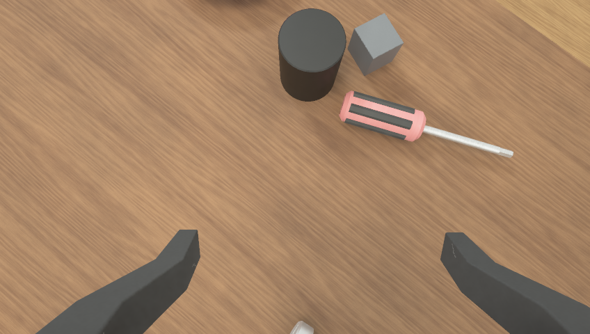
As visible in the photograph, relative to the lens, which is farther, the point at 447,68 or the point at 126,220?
the point at 447,68

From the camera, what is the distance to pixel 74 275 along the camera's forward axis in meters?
0.248

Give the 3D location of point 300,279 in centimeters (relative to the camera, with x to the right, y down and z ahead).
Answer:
(0.4, 8.1, 25.0)

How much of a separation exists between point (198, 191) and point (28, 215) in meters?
0.125

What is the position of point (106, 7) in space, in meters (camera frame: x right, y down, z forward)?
(-0.152, -0.129, 0.279)

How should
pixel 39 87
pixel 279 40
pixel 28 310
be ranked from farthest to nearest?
pixel 39 87 → pixel 28 310 → pixel 279 40

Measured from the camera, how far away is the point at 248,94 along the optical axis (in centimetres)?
27.0

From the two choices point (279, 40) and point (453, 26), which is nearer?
point (279, 40)

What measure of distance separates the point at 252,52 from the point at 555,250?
0.899ft

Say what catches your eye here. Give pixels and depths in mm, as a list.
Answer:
- block [374,44]: 246 mm
- screwdriver [400,122]: 244 mm
- cylinder [310,53]: 217 mm

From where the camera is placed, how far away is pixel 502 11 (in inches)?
11.20

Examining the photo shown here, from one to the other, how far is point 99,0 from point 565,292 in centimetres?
42.1

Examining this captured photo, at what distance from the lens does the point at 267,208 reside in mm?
257

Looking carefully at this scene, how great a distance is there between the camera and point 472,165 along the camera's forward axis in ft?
0.868

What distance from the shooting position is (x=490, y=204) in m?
0.260

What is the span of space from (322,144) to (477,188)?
0.122m

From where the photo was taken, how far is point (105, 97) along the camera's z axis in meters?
0.268

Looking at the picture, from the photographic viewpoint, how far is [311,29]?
219mm
